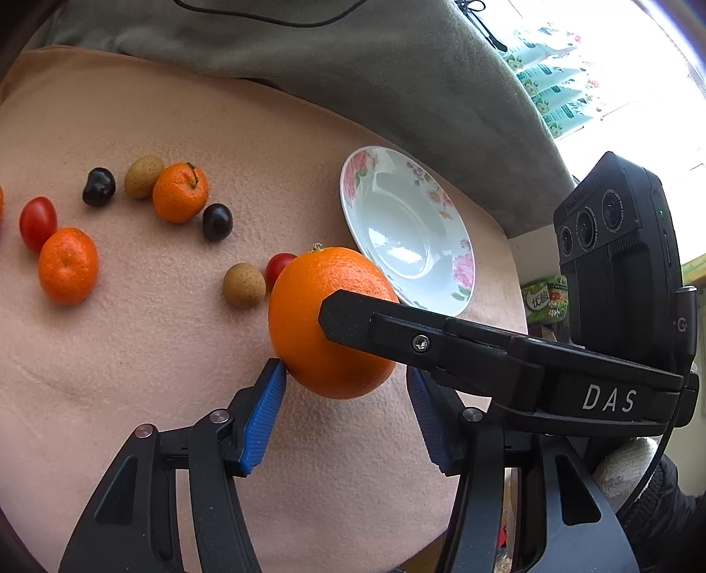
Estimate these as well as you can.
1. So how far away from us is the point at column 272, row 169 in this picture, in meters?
~0.199 meters
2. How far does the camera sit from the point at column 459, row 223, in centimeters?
~29.6 centimeters
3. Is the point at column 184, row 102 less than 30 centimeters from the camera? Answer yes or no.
Yes
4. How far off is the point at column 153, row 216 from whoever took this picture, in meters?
~0.136 meters
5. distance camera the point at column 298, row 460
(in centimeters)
~14.4 centimeters
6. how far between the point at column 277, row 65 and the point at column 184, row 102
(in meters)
~0.089 meters
